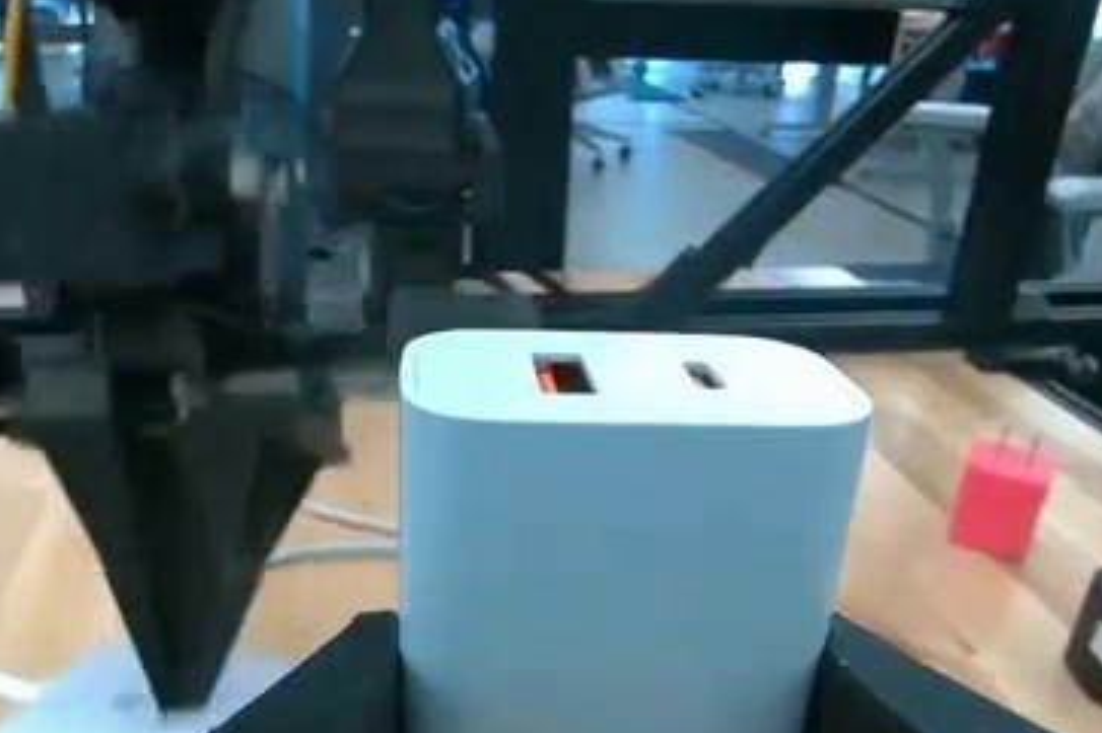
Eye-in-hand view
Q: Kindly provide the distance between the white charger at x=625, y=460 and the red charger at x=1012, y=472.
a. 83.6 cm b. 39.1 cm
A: b.
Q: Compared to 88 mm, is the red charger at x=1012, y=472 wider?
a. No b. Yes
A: a.
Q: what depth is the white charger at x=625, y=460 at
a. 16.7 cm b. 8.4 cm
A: b.
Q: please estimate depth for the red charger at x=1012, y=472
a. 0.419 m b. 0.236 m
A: a.
